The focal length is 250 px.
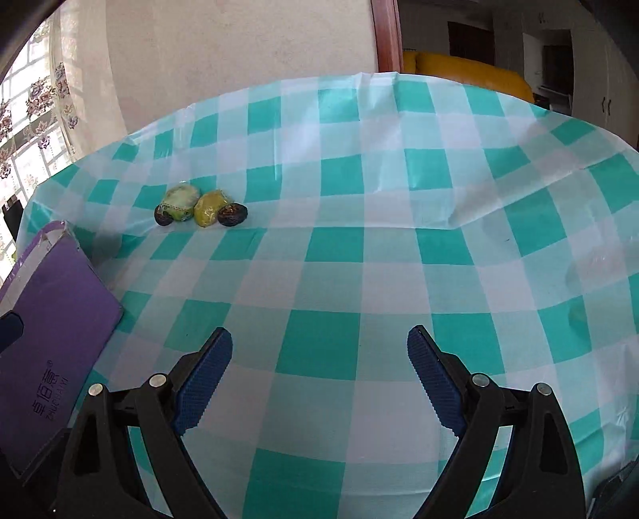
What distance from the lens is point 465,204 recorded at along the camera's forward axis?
9.72 inches

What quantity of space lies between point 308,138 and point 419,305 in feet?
0.87

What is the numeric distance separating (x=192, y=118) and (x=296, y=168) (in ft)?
0.76

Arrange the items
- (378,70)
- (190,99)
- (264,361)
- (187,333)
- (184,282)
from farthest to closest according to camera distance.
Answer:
(190,99) > (378,70) > (184,282) > (187,333) > (264,361)

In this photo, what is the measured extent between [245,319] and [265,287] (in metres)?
0.04

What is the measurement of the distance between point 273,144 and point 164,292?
24.7 centimetres

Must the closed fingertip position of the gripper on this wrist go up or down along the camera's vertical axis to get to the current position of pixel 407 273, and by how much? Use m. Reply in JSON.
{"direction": "up", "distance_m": 0.028}

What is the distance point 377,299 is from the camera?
198 mm

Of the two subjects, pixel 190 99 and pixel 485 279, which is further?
pixel 190 99

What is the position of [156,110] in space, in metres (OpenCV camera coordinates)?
(-0.614, -0.575, 0.626)

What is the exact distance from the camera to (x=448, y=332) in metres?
0.17

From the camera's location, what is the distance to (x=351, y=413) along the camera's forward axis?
0.442ft

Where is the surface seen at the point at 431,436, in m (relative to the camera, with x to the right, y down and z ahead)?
(0.068, 0.106, 0.113)

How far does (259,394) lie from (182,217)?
286 mm

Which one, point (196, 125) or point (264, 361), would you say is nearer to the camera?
point (264, 361)

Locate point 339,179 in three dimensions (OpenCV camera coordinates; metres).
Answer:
(0.024, -0.111, 0.306)

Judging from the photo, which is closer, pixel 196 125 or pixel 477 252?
pixel 477 252

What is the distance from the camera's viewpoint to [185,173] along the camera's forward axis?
14.03 inches

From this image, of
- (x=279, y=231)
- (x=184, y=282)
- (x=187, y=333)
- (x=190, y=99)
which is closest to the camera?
(x=187, y=333)

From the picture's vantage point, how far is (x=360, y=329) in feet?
0.59

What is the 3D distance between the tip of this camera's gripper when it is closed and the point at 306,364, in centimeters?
4.9

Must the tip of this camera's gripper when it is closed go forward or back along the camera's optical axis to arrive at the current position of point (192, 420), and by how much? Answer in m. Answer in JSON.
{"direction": "back", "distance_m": 0.067}

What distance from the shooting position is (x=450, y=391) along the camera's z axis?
0.07 m

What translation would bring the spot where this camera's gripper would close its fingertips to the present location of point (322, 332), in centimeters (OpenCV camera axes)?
(0.0, 1.5, 5.2)

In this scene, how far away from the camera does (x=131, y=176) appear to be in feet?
1.14

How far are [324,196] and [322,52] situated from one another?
54.3cm

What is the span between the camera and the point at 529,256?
0.579 feet
